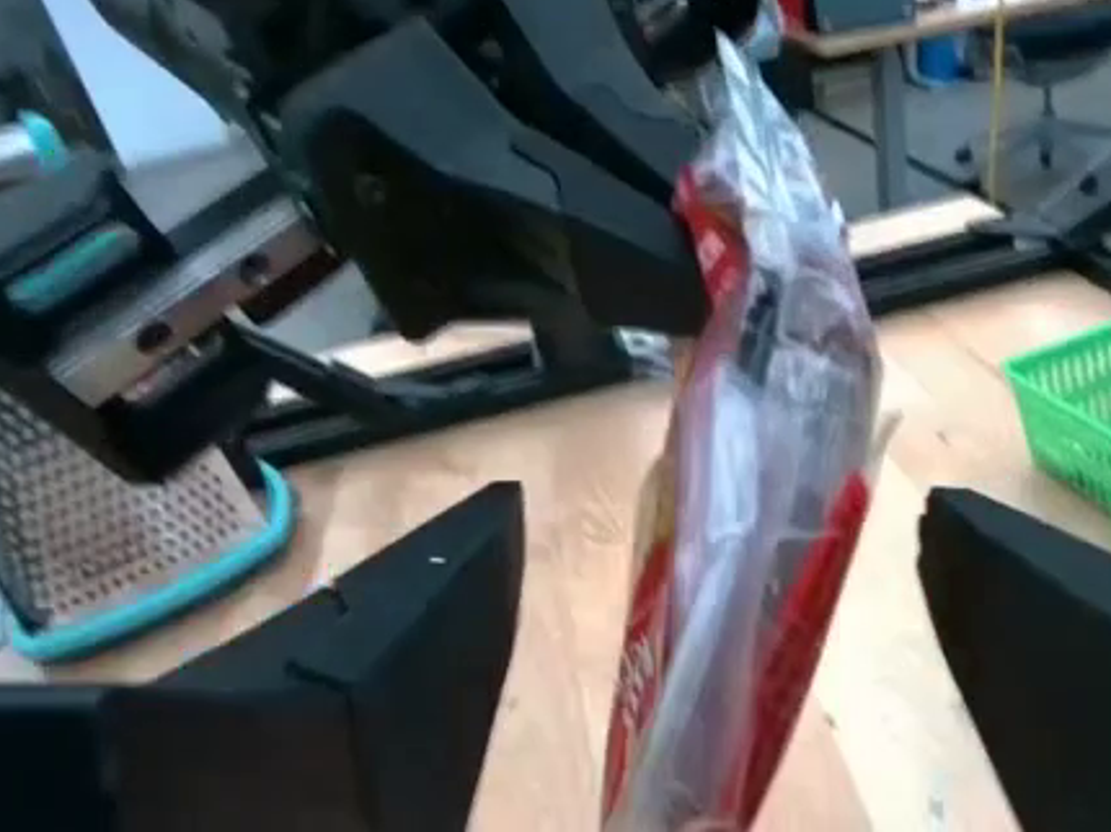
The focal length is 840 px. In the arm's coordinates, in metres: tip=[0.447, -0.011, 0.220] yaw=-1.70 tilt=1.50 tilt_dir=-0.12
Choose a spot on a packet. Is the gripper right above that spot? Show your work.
Packet: pixel (750, 484)
Going straight down, the gripper lands at: (717, 516)
Offset right in the picture ≈ 0.004 m
Offset up in the picture ≈ -0.018 m (as if seen from straight overhead; perspective puts the point's pixel above the landing spot)
Picture right, in the arm's axes = (cos(yaw), sin(yaw)) = (cos(-1.70), sin(-1.70)) = (-0.129, -0.992)
Picture up, in the arm's axes = (-sin(yaw), cos(yaw)) = (0.992, -0.129)
Move = offset right · picture right + offset up · picture up = 0.004 · (-0.129, -0.992) + (-0.018) · (0.992, -0.129) = (-0.018, -0.002) m
Goal = tip + move = (0.447, -0.011) + (-0.018, -0.002) = (0.429, -0.013) m
Length of the move = √((-0.018)² + (-0.002)²) = 0.018 m
Lined up (within 0.02 m)? 0.018 < 0.02, so yes
